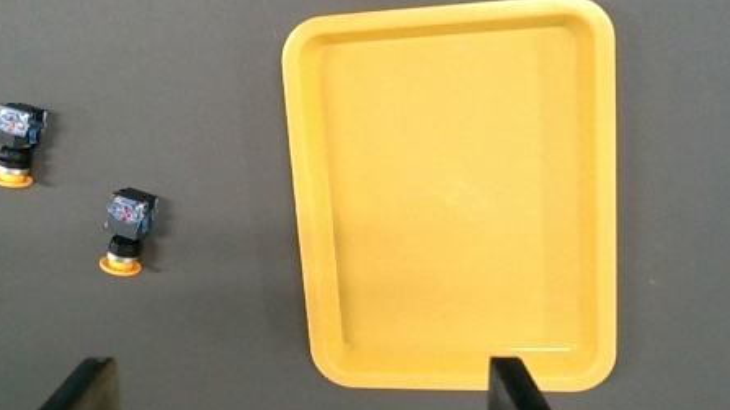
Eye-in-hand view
the yellow tray width, estimated - 26 cm
camera depth of the yellow tray - 54 cm
